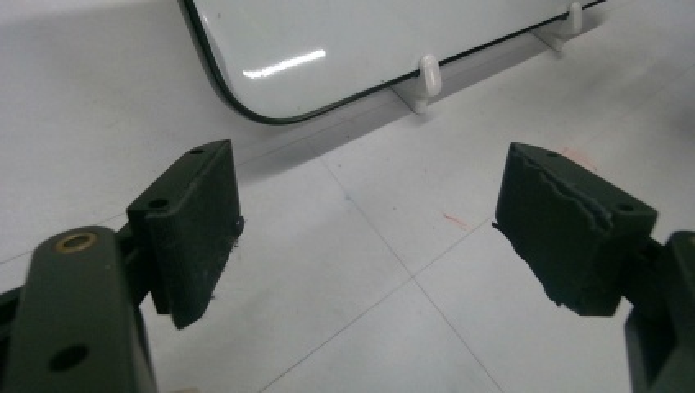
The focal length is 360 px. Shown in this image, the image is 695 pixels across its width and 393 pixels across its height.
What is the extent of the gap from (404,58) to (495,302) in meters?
0.13

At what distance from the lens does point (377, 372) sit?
14.1 centimetres

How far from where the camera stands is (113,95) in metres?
0.18

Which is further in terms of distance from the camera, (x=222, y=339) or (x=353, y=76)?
(x=353, y=76)

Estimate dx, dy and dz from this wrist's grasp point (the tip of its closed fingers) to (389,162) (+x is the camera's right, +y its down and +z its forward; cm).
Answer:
(1.8, -1.4, 9.0)

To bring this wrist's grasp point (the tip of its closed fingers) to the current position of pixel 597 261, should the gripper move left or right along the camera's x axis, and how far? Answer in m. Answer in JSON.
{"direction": "right", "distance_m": 0.044}

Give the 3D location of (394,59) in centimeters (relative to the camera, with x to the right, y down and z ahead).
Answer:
(2.5, -7.3, 18.9)

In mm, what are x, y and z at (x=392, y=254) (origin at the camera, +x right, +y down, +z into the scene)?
(21, 27, 169)

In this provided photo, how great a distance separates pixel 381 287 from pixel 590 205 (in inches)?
4.01

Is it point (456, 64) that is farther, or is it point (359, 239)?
point (456, 64)

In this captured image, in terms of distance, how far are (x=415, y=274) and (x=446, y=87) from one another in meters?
0.14

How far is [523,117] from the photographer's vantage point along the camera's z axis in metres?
0.24

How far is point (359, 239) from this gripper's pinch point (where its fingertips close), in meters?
0.07

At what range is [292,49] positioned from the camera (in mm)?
155

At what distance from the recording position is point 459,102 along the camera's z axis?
0.780ft

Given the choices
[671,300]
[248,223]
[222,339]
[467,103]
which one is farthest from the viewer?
[467,103]

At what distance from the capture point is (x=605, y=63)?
12.16 inches

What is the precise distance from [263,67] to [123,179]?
81 millimetres

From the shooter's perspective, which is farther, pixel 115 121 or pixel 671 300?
pixel 115 121

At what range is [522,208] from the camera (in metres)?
0.09

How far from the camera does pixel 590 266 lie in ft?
0.23

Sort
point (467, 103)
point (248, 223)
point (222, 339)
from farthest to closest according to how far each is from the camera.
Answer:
point (467, 103), point (248, 223), point (222, 339)

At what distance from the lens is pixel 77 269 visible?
0.205 feet

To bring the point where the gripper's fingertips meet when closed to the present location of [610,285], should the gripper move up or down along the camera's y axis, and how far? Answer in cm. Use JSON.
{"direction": "down", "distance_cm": 2.3}

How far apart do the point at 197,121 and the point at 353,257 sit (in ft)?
0.35

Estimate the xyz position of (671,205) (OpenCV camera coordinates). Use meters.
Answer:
(0.213, 0.006, 0.232)

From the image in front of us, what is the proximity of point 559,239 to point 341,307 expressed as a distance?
0.315 ft
